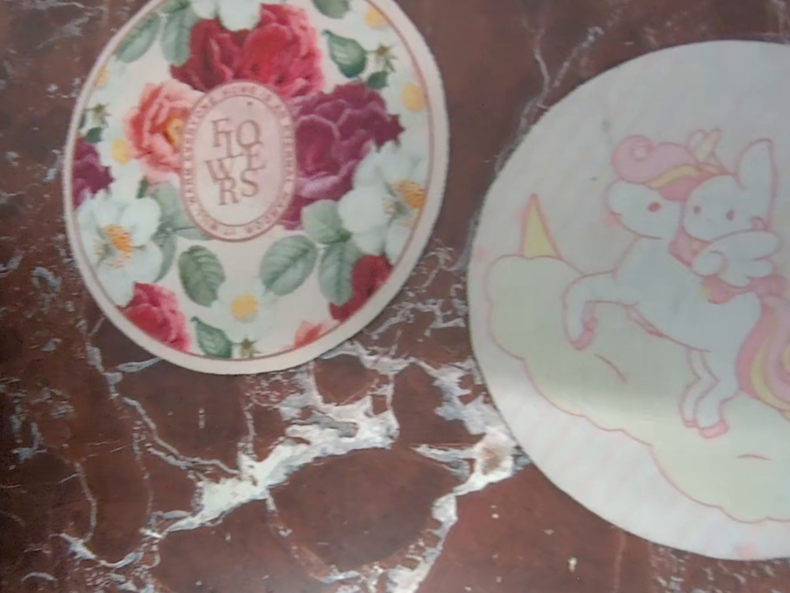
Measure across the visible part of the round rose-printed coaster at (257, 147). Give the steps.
Physical span ≈ 17.9 cm
Edges: (66, 166), (446, 166)
Apparent span = 446 − 66 = 380 px
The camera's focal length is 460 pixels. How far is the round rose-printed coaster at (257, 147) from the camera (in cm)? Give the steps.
Distance from the camera = focal length × physical span ÷ apparent span = 460 × 17.9 ÷ 380 = 21.7 cm
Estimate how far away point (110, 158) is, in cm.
21.7
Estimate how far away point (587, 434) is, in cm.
17.6
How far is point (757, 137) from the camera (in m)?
0.172
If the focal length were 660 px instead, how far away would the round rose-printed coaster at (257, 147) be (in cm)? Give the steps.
Distance from the camera = focal length × physical span ÷ apparent span = 660 × 17.9 ÷ 380 = 31.1 cm
